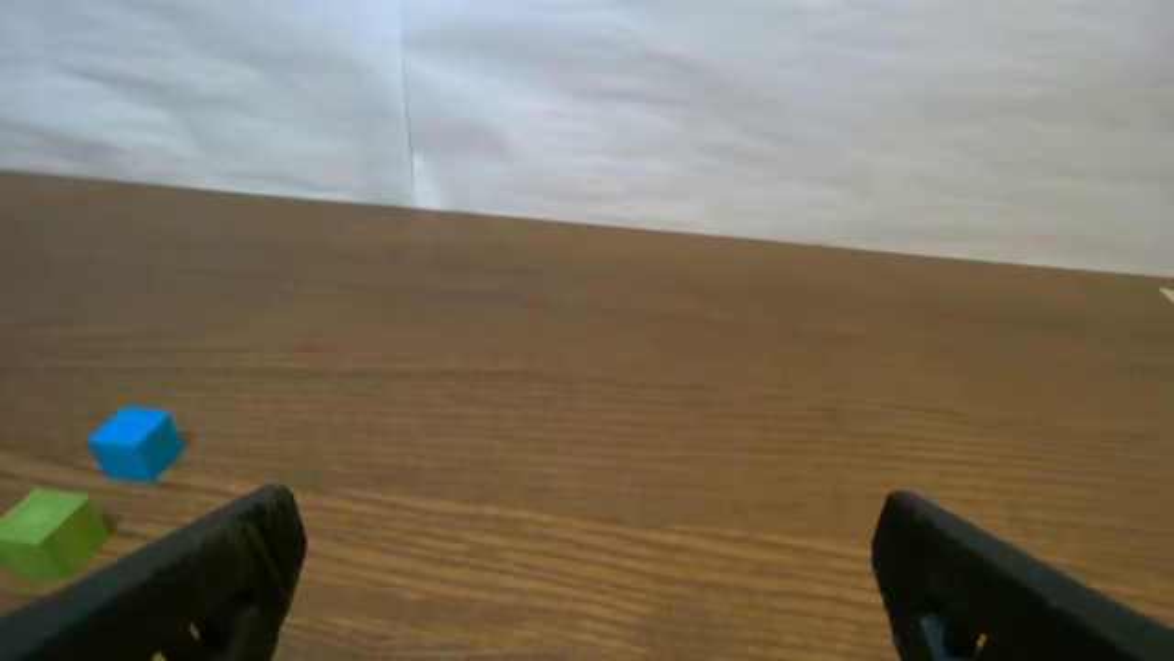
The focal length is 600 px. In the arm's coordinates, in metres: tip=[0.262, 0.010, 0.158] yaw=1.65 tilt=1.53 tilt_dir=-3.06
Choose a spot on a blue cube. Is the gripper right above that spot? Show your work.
Blue cube: at (136, 443)
Where the gripper would land: below the image
Error right in the image ≈ -0.222 m
Error up in the image ≈ 0.154 m
Image right, in the arm's axes = (cos(yaw), sin(yaw)) = (cos(1.65), sin(1.65)) = (-0.079, 0.997)
Image up, in the arm's axes = (-sin(yaw), cos(yaw)) = (-0.997, -0.079)
Move = error right × image right + error up × image up = -0.222 × (-0.079, 0.997) + 0.154 × (-0.997, -0.079) = (-0.136, -0.234) m
New position = tip + move = (0.262, 0.010) + (-0.136, -0.234) = (0.126, -0.224) m
Distance to move = √((-0.136)² + (-0.234)²) = 0.271 m
Lined up (within 0.02 m)? 0.271 ≥ 0.02, so no
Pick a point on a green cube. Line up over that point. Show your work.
Green cube: at (55, 533)
Where the gripper would land: below the image
Error right in the image ≈ -0.221 m
Error up in the image ≈ 0.101 m
Image right, in the arm's axes = (cos(yaw), sin(yaw)) = (cos(1.65), sin(1.65)) = (-0.079, 0.997)
Image up, in the arm's axes = (-sin(yaw), cos(yaw)) = (-0.997, -0.079)
Move = error right × image right + error up × image up = -0.221 × (-0.079, 0.997) + 0.101 × (-0.997, -0.079) = (-0.083, -0.228) m
New position = tip + move = (0.262, 0.010) + (-0.083, -0.228) = (0.179, -0.218) m
Distance to move = √((-0.083)² + (-0.228)²) = 0.243 m
Lined up already (within 0.02 m)? 0.243 ≥ 0.02, so no
